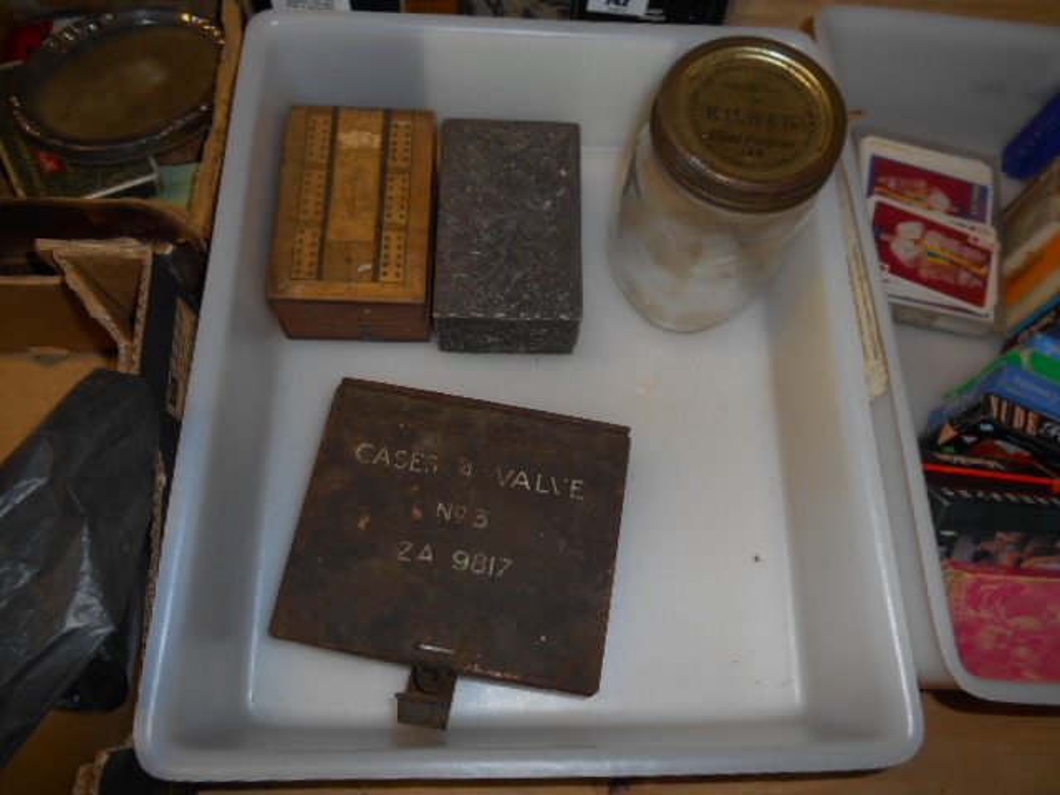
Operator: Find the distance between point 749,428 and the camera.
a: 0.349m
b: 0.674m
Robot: b
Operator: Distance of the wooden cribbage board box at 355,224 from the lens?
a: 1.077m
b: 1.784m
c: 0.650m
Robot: c
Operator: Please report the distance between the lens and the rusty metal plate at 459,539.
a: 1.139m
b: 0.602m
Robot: b
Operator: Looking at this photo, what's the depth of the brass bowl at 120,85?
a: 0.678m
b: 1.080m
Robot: a
